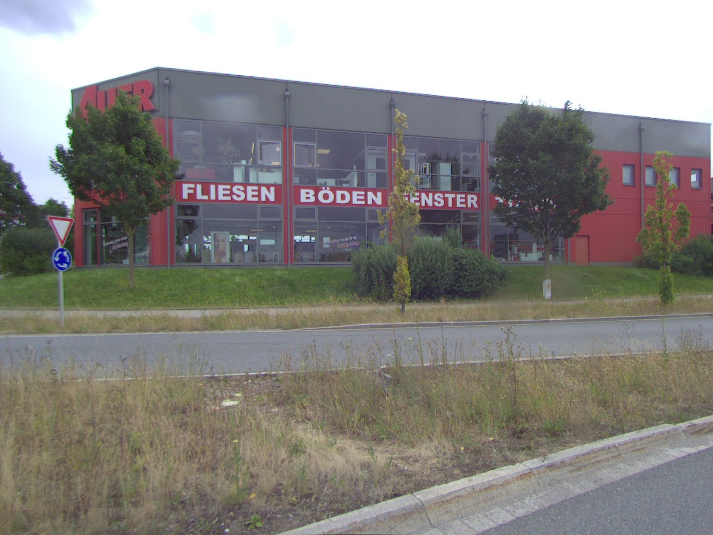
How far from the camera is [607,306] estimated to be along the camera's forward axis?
14752mm

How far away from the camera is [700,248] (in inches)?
1126

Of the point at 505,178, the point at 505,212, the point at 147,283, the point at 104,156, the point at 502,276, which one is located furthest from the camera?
the point at 505,212

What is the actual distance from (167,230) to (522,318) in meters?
19.7

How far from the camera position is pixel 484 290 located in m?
20.7

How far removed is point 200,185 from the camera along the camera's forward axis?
988 inches

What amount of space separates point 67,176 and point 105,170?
135cm

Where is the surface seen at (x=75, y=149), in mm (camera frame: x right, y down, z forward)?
(-11452, -4628, 17928)

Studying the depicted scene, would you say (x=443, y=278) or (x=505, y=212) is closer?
(x=443, y=278)

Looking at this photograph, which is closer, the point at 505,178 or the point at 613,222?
the point at 505,178

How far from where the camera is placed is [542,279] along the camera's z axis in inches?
845

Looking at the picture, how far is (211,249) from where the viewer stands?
87.6 feet

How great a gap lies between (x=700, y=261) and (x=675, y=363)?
28563 millimetres

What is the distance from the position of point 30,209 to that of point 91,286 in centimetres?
1844

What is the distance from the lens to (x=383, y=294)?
19.1m

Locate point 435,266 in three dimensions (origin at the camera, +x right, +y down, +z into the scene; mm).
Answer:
(3434, -45, 19120)

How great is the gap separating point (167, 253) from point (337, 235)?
404 inches

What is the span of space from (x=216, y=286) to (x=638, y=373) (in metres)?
16.0

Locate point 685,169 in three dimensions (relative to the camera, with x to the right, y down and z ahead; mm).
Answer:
(26047, -7447, 34807)

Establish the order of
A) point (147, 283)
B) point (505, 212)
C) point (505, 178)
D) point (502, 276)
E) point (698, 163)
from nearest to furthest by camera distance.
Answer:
point (147, 283), point (502, 276), point (505, 178), point (505, 212), point (698, 163)

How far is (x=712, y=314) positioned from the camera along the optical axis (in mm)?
14649

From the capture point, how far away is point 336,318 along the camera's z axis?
39.2 feet

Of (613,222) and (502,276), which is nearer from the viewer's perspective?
(502,276)
